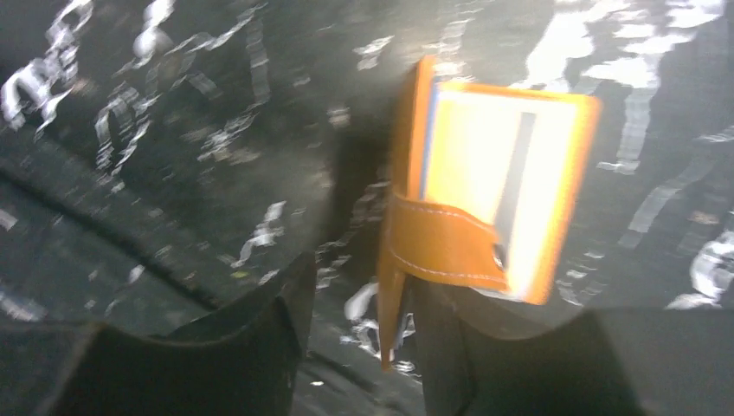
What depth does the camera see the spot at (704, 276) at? Approx. 19.5 cm.
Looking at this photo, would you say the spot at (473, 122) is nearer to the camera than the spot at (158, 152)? Yes.
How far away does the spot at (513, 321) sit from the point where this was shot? Approx. 7.6 cm.
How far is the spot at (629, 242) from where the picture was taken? Approx. 19.2 cm.
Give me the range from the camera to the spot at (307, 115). Approx. 18.3 cm.
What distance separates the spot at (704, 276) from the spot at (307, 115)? Approx. 22.2 cm.
